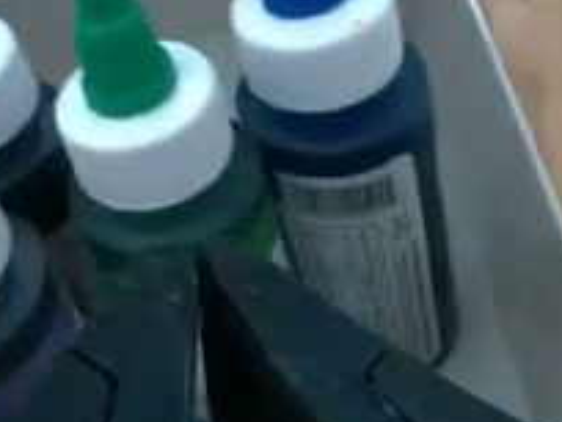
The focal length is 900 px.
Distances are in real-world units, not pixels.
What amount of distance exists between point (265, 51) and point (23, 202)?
5.5 centimetres

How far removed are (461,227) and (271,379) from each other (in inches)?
6.41

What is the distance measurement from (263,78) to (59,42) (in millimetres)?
160

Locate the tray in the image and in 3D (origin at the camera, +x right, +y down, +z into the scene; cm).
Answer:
[488, 186], at (4.6, -0.6, 22.0)

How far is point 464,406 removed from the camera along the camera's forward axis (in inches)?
2.78

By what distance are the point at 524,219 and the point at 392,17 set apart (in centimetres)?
6.1

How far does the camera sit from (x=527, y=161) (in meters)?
0.183

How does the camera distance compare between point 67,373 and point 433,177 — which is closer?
point 67,373

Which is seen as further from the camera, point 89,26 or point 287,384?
point 89,26

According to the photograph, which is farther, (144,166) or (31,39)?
(31,39)

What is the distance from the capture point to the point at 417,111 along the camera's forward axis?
161 mm

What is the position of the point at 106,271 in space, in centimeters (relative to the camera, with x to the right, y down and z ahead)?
(-3.2, 1.1, 16.0)

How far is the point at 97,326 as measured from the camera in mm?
80

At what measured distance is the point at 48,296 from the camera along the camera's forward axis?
14.6 centimetres

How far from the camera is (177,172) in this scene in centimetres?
13.9

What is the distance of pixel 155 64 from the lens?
13.7cm

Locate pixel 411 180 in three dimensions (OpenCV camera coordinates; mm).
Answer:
(22, -6, 169)

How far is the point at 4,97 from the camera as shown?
156 mm
